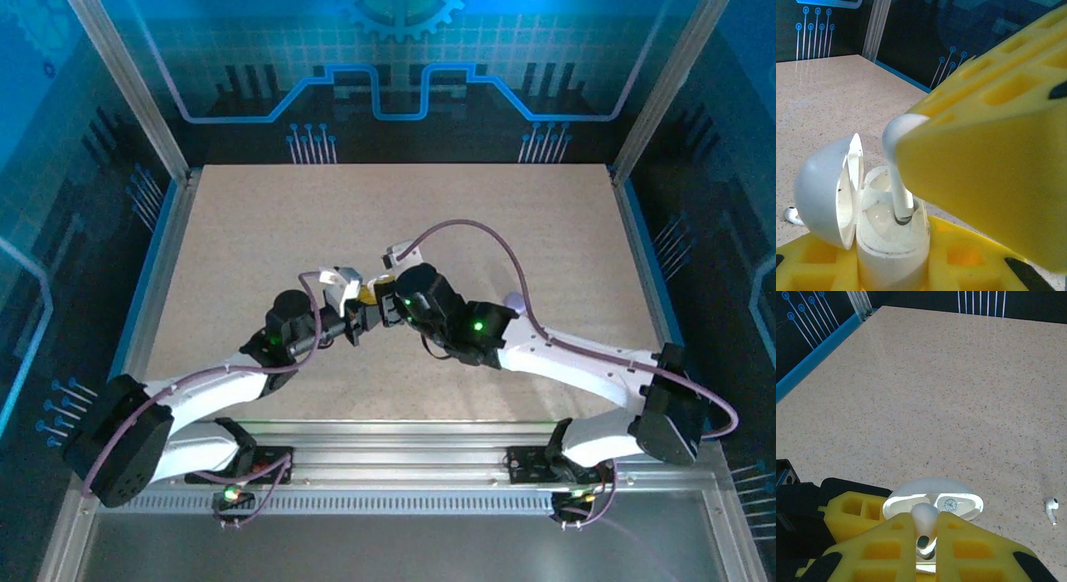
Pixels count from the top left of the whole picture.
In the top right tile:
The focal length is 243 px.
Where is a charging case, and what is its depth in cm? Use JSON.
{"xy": [884, 245], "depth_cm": 5.9}
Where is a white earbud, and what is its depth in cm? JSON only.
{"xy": [898, 179], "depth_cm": 6.6}
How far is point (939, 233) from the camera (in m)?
0.07
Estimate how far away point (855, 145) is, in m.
0.09
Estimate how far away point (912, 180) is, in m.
0.06
